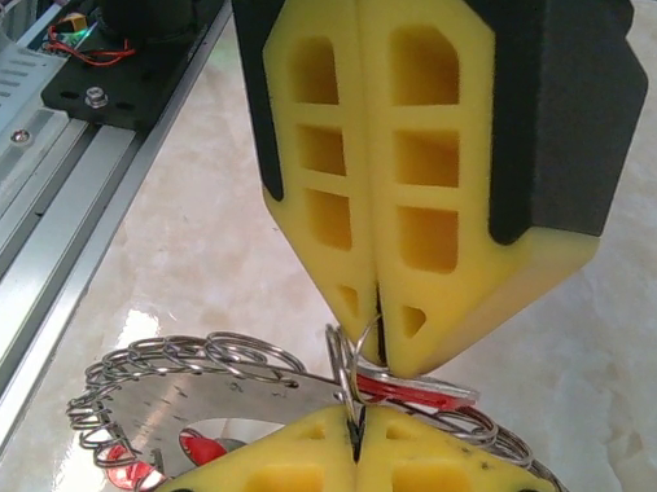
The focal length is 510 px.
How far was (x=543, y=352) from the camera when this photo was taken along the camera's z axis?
0.26 meters

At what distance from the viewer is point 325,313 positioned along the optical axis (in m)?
0.26

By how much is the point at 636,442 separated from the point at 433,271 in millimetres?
233

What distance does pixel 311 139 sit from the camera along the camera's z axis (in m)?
0.08

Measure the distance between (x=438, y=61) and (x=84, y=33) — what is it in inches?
15.14

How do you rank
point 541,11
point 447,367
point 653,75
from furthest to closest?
point 653,75 > point 447,367 > point 541,11

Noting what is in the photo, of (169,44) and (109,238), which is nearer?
(109,238)

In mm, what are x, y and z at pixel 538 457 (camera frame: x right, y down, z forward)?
(97, 98, 230)

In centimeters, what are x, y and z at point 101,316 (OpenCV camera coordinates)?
(-10.8, 3.4, 24.9)

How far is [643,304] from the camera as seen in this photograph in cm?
28.9

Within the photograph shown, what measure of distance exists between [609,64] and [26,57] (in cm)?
38.9

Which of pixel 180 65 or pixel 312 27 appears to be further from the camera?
pixel 180 65

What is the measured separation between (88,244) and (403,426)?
0.24 meters

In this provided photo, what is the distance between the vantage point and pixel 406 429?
3.15 inches

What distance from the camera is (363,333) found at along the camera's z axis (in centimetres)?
8.9

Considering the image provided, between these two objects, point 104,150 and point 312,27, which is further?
point 104,150

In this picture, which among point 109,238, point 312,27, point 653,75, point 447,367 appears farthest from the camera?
point 653,75

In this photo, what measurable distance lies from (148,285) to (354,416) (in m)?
0.20

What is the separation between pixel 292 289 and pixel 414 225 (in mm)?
197

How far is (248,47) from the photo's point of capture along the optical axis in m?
0.08

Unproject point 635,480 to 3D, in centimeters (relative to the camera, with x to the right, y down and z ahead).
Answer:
(14.4, 11.0, 22.9)

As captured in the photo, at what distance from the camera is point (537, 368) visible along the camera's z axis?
0.846 feet

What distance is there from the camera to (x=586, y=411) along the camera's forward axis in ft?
0.81
